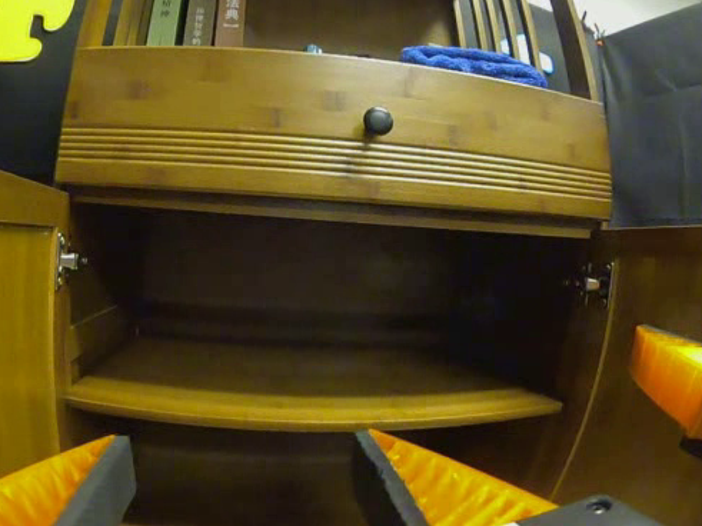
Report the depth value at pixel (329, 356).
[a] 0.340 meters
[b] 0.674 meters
b
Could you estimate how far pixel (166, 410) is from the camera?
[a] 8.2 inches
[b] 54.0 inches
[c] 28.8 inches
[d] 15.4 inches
d
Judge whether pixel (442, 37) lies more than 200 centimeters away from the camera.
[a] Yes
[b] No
b
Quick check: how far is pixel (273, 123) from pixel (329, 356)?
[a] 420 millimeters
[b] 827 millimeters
a
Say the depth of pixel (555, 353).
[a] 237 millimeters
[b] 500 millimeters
b
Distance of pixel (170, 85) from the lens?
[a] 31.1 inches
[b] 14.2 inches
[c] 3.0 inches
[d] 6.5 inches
b
